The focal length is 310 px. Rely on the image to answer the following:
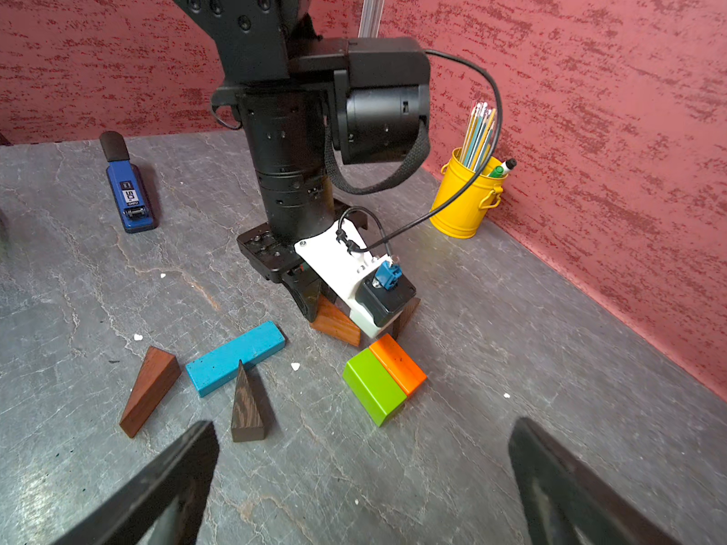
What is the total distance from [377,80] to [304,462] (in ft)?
0.928

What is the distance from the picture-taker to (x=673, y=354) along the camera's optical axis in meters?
0.478

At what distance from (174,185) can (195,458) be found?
49.4cm

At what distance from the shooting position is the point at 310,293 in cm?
27.4

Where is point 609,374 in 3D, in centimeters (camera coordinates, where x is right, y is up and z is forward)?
(32.4, -12.5, 41.2)

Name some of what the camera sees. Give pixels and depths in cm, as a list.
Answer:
- loose reddish wedge [150,389]: 25.2 cm

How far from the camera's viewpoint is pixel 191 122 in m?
0.654

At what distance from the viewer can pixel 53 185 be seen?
41.7cm

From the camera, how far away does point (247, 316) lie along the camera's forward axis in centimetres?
34.9

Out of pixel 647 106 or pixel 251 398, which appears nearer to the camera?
pixel 251 398

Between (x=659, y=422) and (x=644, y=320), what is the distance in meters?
0.174

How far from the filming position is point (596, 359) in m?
0.425

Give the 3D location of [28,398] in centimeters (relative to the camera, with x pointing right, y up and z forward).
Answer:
(-27.8, -9.8, 25.1)

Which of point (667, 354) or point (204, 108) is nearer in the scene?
point (667, 354)

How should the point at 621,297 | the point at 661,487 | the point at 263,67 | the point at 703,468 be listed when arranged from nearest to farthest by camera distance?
the point at 263,67 < the point at 661,487 < the point at 703,468 < the point at 621,297

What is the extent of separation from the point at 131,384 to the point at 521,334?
1.488ft

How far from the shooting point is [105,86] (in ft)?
1.755

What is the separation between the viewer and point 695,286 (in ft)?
1.419
